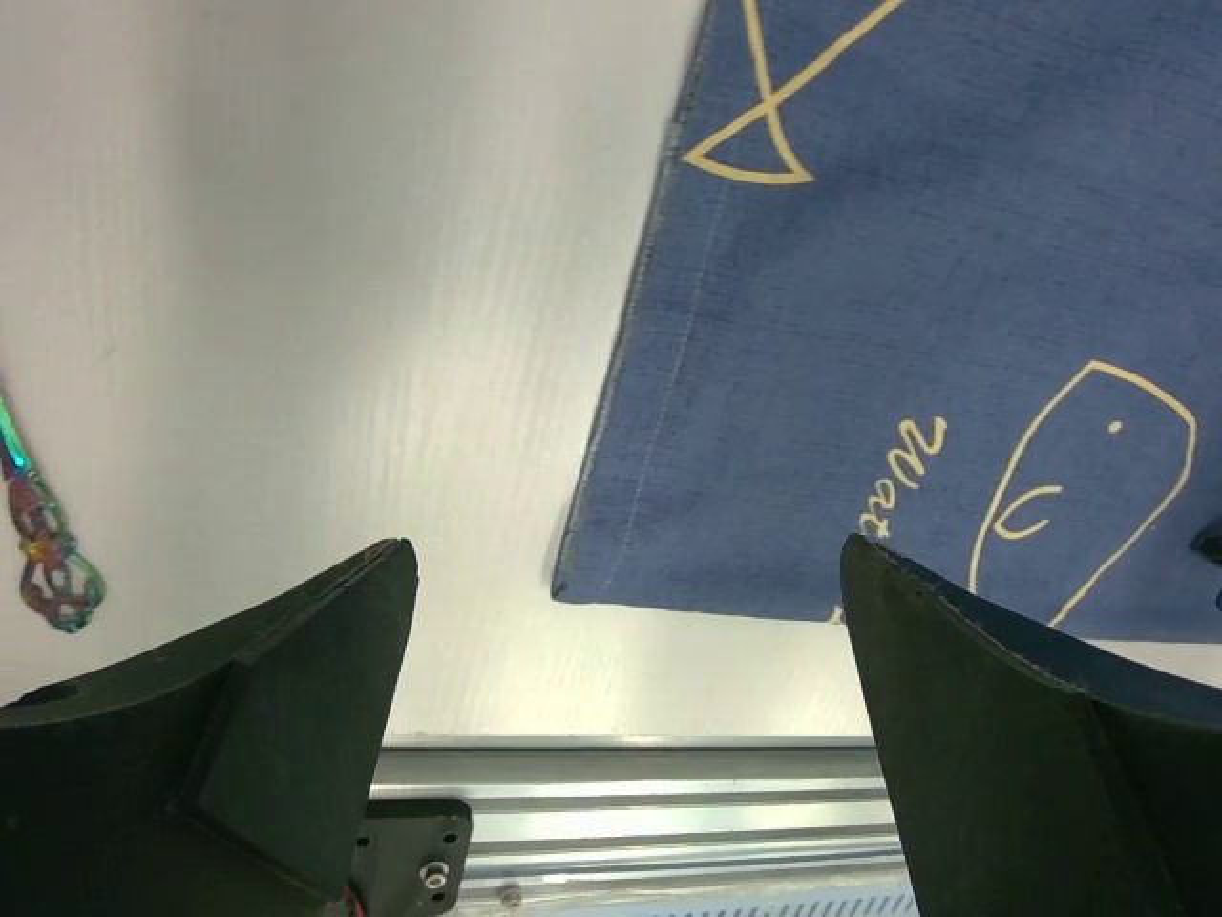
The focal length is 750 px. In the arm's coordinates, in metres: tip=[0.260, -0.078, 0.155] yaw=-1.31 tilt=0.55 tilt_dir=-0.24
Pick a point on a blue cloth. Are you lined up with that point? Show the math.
Blue cloth: pixel (923, 319)
Spot straight below the gripper: (522, 370)
Offset right in the image ~ 0.166 m
Offset up in the image ~ 0.008 m
Image right, in the arm's axes = (cos(yaw), sin(yaw)) = (cos(-1.31), sin(-1.31)) = (0.258, -0.966)
Image up, in the arm's axes = (-sin(yaw), cos(yaw)) = (0.966, 0.258)
Move = offset right * image right + offset up * image up = 0.166 * (0.258, -0.966) + 0.008 * (0.966, 0.258) = (0.051, -0.158) m
Target = tip + move = (0.260, -0.078) + (0.051, -0.158) = (0.311, -0.236) m
Length of the move = sqrt(0.051**2 + (-0.158)**2) = 0.166 m
Lined up (within 0.02 m)? 0.166 >= 0.02, so no
